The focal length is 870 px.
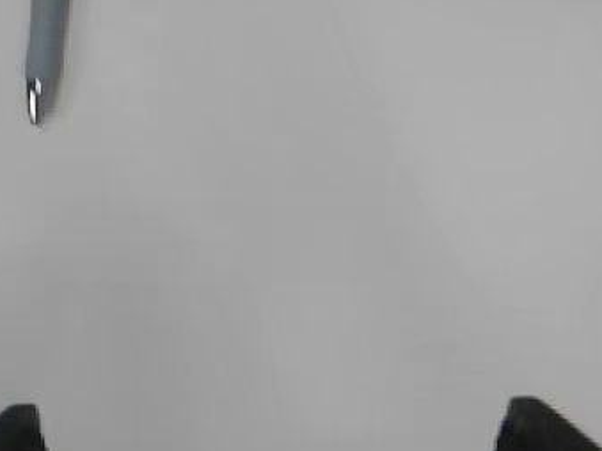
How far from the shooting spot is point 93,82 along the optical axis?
32.0cm

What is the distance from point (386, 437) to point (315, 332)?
5.0 cm

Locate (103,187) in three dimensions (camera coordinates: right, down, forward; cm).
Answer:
(-7.4, -1.4, 32.3)

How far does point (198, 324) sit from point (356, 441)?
7.7cm

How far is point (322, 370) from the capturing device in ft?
1.098

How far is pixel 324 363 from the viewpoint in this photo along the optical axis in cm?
33.5

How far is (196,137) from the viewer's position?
32.4 centimetres

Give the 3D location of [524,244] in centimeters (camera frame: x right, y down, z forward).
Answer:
(8.5, 0.7, 33.6)

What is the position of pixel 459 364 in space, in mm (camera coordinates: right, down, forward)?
(61, 54, 338)

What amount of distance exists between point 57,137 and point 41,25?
4.0 cm

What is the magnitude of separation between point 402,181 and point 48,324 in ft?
0.472

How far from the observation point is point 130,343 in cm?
32.9

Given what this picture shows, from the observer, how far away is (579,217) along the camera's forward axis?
0.336m

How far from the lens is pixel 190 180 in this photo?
32.5 centimetres

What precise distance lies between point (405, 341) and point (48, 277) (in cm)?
13.8

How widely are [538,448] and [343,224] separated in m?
0.231

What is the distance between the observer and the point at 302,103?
325mm

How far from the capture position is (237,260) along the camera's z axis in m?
0.329
